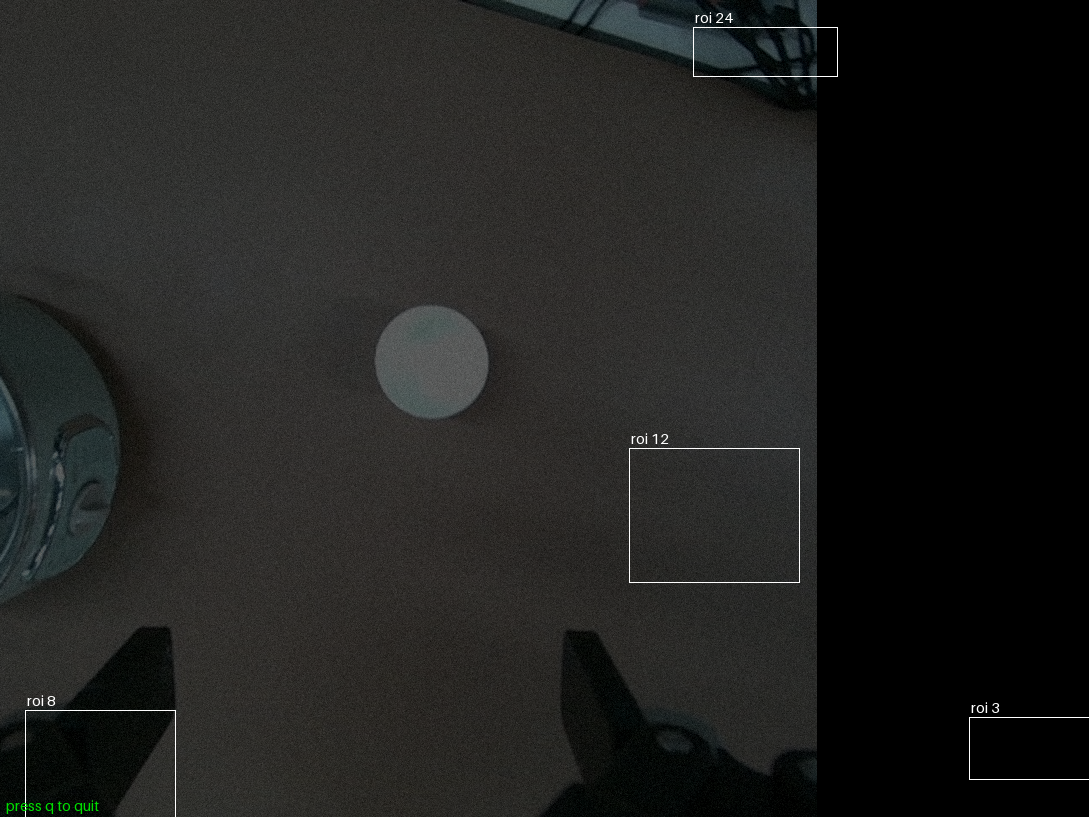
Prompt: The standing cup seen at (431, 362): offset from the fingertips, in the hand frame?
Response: 26 mm right, 74 mm up, 310 mm forward

